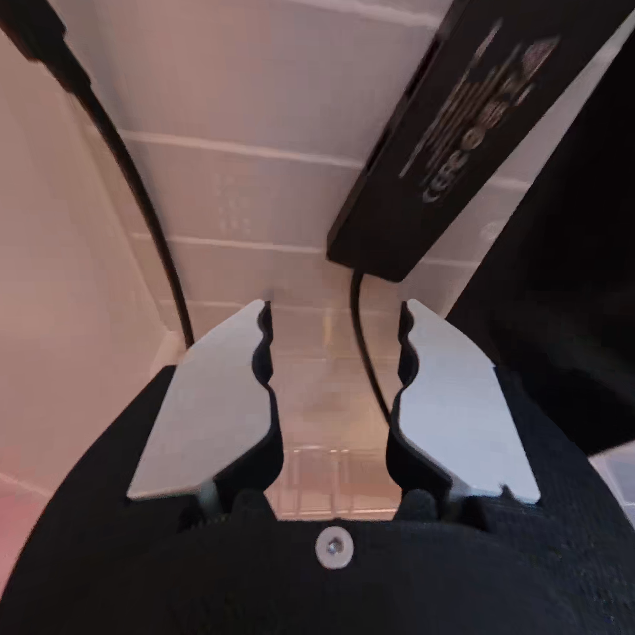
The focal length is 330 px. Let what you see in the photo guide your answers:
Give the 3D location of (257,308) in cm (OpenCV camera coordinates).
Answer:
(-2.1, -0.3, 11.9)

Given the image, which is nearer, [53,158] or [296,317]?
[53,158]

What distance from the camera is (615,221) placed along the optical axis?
0.071 meters

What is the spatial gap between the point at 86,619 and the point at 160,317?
0.125 meters

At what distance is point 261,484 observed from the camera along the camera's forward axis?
2.93 inches

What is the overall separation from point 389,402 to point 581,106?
0.170 metres

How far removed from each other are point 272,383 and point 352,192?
0.131 metres

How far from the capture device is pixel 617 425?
0.067 m

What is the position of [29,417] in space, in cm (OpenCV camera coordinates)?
(-7.1, 2.5, 8.5)

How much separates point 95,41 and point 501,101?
94 millimetres

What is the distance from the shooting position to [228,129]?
9.3cm

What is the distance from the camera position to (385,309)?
15.2cm

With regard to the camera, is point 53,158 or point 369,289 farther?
point 369,289

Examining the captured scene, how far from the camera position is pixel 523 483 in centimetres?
6.0

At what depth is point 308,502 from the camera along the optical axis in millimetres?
144

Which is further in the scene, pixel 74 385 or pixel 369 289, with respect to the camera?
pixel 369 289

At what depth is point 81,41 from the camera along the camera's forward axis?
8.0 cm
